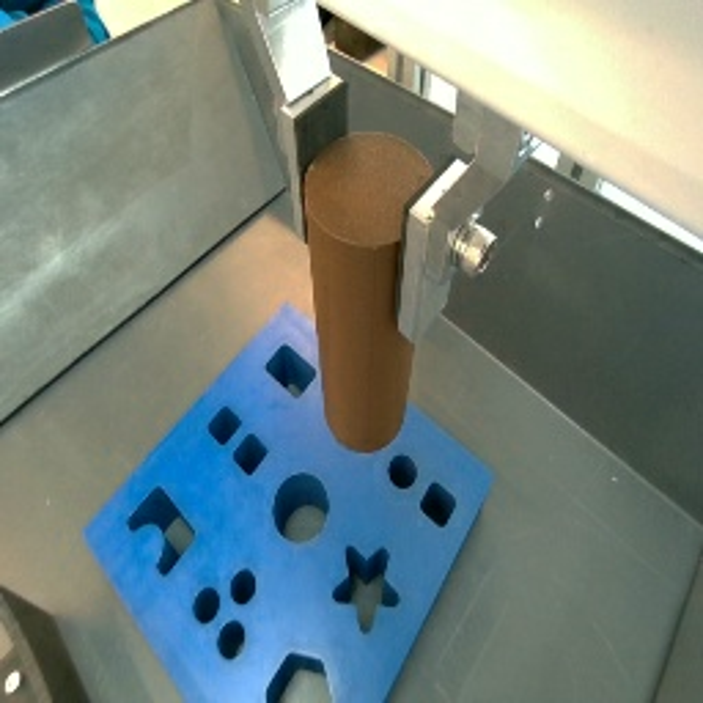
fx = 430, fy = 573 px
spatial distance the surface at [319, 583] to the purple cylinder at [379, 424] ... Not in this picture
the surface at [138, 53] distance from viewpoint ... 49.3 centimeters
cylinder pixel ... [358, 319]
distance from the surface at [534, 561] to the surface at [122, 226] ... 49.6 centimeters
